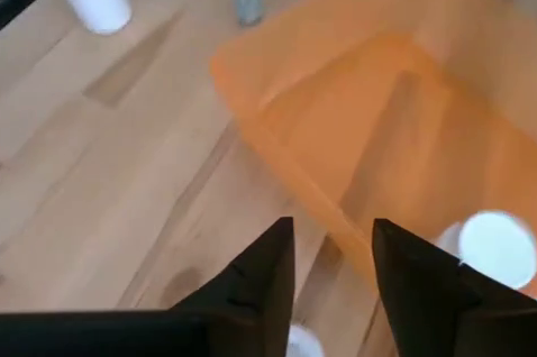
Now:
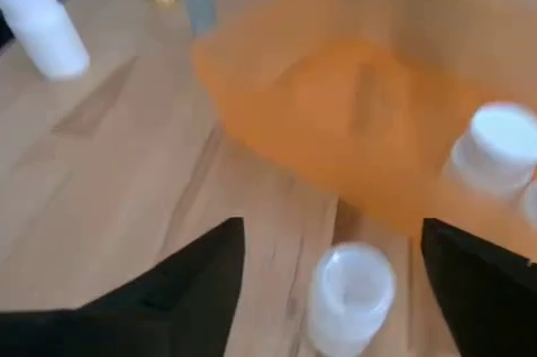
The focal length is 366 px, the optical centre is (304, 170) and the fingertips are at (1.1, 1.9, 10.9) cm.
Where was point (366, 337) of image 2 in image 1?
out of view
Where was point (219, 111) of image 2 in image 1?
[233, 116]
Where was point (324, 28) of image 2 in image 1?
[373, 23]
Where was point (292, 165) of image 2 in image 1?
[292, 187]
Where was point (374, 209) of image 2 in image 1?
[354, 256]
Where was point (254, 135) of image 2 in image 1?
[261, 150]
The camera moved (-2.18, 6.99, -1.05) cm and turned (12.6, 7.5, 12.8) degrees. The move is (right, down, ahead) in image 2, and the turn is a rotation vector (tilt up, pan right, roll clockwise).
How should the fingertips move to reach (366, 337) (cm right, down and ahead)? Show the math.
Same point in image 1: out of view, so can't triangulate
Estimated depth ≈ 14.7 cm
Right of the camera = (x - centre x) * depth / focal length = (366 - 304) * 14.7 / 366 = 2.5 cm
Down from the camera = (y - centre y) * depth / focal length = (337 - 170) * 14.7 / 366 = 6.7 cm
From the fingertips = (right, down, depth) - fingertips = (2.5, 6.7, 14.7) - (1.1, 1.9, 10.9) = (1.4, 4.8, 3.8) cm
Between the fingers? no
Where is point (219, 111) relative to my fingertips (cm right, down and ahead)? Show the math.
Same point in image 1: (233, 116)
Lens distortion: small
With the camera's turn undone = (233, 116) rotated by (-12.6, -7.5, -12.8) degrees = (181, 219)
Parallax in y = 219 - 111 = 108 px
Pixels from centre = 219 - 170 = 49 px
Depth = (focal length * move down - pixels from centre * move ahead) / parallax = (366 * 6.99 - 49 * (-1.05)) / 108 = (2558.34 - (-51.45)) / 108 = 2609.79 / 108 = 24.2 cm
Right of the camera = (x - centre x) * depth / focal length = (219 - 304) * 24.2 / 366 = -5.6 cm
Down from the camera = (y - centre y) * depth / focal length = (111 - 170) * 24.2 / 366 = -3.9 cm
From the fingertips = (right, down, depth) - fingertips = (-5.6, -3.9, 24.2) - (1.1, 1.9, 10.9) = (-6.7, -5.8, 13.3) cm
Between the fingers? no
